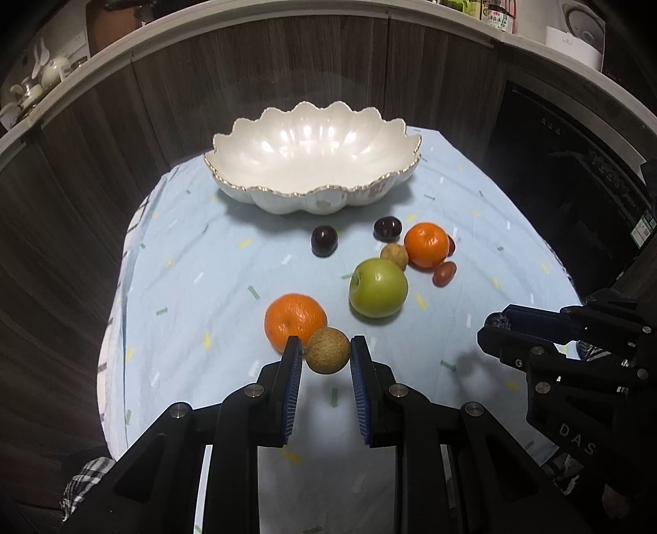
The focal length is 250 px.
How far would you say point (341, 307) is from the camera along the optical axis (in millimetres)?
220

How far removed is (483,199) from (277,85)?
496 millimetres

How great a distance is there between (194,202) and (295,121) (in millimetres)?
219

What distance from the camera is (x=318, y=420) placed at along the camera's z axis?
0.164m

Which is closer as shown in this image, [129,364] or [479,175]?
[129,364]

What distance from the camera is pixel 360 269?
0.645 feet

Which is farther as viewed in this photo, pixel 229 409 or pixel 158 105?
pixel 158 105

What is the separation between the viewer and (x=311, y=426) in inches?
6.34

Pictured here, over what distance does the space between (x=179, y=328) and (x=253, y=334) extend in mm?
76

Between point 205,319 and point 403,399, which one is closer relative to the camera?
point 403,399

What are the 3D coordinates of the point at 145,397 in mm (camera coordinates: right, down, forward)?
(-160, 106, 164)

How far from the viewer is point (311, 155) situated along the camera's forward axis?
0.369 m

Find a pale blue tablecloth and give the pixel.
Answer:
(197, 287)

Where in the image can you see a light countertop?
(255, 18)

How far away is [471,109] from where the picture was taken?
0.558 meters

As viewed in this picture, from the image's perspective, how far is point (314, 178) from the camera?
329mm

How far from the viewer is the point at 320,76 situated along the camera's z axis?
1.477ft

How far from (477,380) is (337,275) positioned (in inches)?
6.37

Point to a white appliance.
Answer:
(575, 39)

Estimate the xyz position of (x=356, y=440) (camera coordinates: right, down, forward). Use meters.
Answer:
(0.022, 0.115, 0.153)
